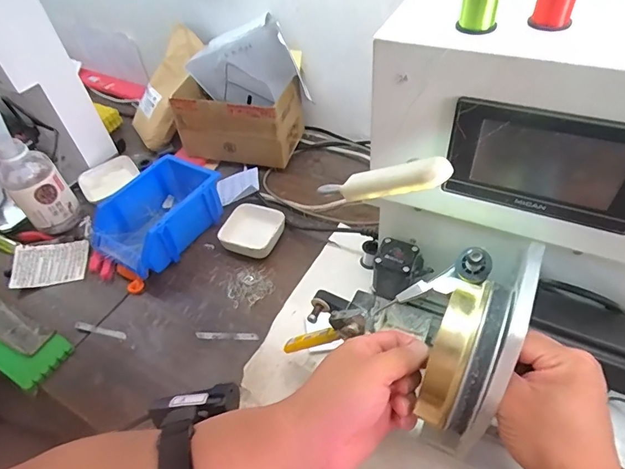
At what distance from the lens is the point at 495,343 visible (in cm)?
29.7

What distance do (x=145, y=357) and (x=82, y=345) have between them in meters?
0.093

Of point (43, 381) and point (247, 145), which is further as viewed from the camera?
point (247, 145)

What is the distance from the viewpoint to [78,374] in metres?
0.525

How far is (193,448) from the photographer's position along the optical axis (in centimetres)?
31.1

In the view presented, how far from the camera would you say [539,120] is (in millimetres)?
293

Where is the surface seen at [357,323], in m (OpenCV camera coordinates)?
(0.040, 0.080, 0.390)

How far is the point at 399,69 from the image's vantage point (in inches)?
12.69

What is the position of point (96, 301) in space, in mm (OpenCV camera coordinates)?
(-301, 94, 599)

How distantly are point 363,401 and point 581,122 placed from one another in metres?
0.239

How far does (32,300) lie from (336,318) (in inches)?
18.79

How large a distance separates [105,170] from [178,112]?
0.628 ft

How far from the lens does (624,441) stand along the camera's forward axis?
419 mm

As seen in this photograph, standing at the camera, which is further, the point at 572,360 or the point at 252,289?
the point at 252,289

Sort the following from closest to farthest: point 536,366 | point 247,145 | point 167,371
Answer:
point 536,366, point 167,371, point 247,145

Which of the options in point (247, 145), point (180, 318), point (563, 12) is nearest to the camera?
point (563, 12)

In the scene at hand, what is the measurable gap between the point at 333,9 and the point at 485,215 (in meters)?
0.560

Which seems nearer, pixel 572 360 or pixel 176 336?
pixel 572 360

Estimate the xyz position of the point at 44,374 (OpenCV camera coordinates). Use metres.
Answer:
(-0.328, 0.171, 0.522)

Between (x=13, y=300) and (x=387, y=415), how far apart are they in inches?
21.94

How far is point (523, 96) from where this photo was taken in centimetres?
29.5

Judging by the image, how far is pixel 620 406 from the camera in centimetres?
43.6

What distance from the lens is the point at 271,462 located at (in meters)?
0.306
